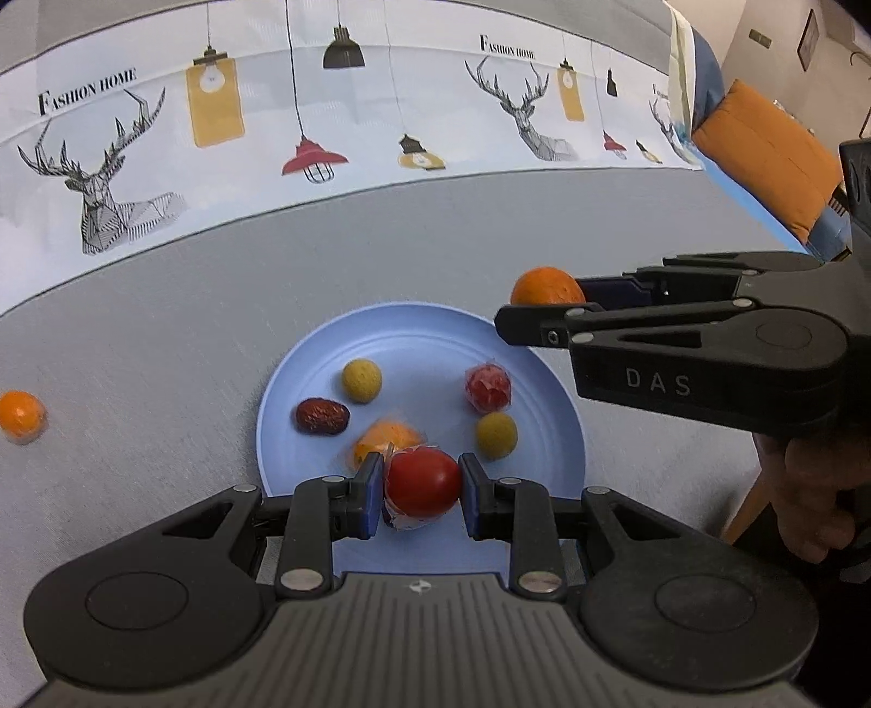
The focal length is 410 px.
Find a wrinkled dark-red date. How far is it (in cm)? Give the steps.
Position in the image: (319, 416)
Edges: (294, 416), (349, 416)
Size in the image = 349 - 294 = 55 px
Real size ≈ 3.3 cm
Depth = focal length * real size / size in the image = 410 * 3.3 / 55 = 24.6 cm
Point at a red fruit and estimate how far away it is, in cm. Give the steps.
Position in the image: (424, 480)
Edges: (423, 446), (423, 519)
Size in the image = 519 - 446 = 73 px
Real size ≈ 2.6 cm
Depth = focal length * real size / size in the image = 410 * 2.6 / 73 = 14.6 cm
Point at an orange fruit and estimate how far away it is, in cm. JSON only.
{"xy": [539, 286], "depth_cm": 18.0}
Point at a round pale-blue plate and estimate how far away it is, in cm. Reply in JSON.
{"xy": [422, 345], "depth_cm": 29.1}
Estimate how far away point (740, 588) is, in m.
0.05
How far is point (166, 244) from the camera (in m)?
0.32
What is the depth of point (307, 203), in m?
0.39
